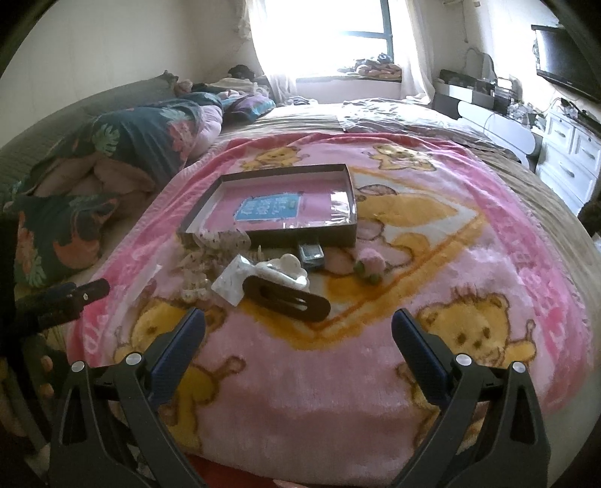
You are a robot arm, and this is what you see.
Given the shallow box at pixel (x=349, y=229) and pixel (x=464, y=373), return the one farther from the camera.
shallow box at pixel (x=349, y=229)
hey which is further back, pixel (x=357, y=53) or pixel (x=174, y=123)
pixel (x=357, y=53)
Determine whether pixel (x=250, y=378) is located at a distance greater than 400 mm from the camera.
No
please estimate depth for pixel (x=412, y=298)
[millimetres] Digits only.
249
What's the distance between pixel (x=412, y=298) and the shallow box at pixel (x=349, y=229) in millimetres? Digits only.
128
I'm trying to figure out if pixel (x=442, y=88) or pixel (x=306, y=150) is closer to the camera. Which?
pixel (x=306, y=150)
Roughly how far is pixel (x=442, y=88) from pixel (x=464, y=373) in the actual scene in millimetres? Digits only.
2959
